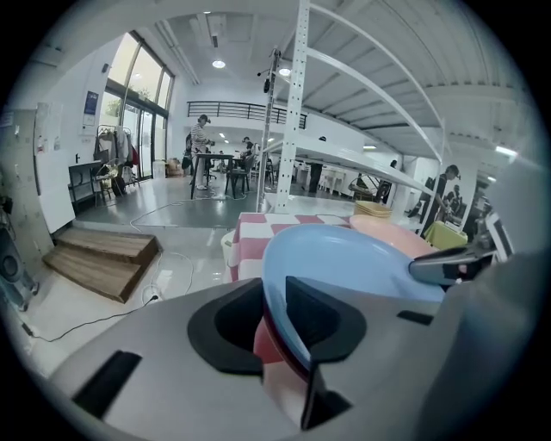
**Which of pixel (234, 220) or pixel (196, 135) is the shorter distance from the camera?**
Pixel (234, 220).

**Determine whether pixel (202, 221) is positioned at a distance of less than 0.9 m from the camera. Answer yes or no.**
No.

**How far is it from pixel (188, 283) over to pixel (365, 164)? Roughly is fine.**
Approx. 1.5 m.

